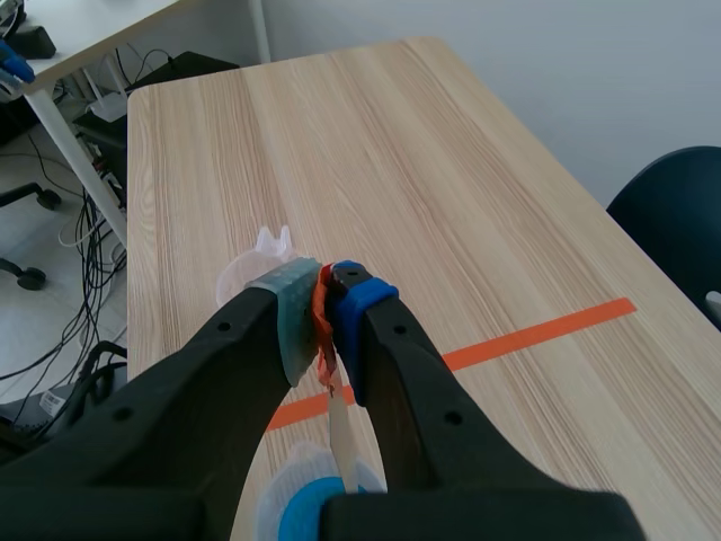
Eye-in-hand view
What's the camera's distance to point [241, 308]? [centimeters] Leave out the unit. 9.7
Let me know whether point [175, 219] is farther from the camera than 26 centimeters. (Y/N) Y
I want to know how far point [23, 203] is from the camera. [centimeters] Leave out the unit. 159.7
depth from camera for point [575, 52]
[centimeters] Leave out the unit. 92.8
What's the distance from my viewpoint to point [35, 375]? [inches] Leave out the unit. 46.9
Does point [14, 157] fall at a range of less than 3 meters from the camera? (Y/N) Y
